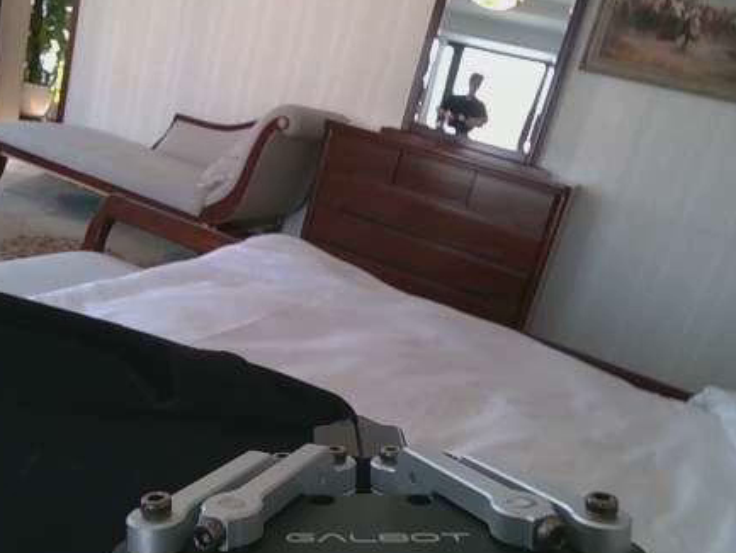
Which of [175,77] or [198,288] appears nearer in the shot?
[198,288]

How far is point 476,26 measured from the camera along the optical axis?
3.19 m

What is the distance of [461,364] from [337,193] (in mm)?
2039

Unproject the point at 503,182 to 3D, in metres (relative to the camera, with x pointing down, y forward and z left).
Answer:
(-0.390, 2.834, -0.563)

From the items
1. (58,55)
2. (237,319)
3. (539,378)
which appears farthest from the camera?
(58,55)

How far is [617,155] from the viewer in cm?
309.3

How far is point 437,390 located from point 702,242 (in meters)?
2.44

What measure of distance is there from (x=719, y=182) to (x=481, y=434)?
2.53 metres

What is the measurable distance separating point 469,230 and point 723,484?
1980 millimetres

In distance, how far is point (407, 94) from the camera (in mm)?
3397

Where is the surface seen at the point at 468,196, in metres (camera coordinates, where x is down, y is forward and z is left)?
(-0.341, 2.895, -0.424)

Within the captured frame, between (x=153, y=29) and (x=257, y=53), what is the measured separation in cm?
72.2

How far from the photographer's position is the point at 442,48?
326.4 cm

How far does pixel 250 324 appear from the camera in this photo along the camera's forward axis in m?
1.05

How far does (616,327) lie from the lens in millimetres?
3201

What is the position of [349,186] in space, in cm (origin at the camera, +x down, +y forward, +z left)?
(-41.5, 308.3, 9.0)

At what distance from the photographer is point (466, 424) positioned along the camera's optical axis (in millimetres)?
941

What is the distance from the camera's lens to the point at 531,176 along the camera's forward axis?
2832 mm

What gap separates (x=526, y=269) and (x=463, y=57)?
111.2 centimetres

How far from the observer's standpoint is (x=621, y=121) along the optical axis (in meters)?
3.07

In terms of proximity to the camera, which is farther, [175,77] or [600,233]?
[175,77]

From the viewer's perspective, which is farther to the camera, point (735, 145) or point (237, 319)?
point (735, 145)

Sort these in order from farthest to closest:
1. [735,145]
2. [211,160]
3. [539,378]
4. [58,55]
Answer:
[58,55], [211,160], [735,145], [539,378]
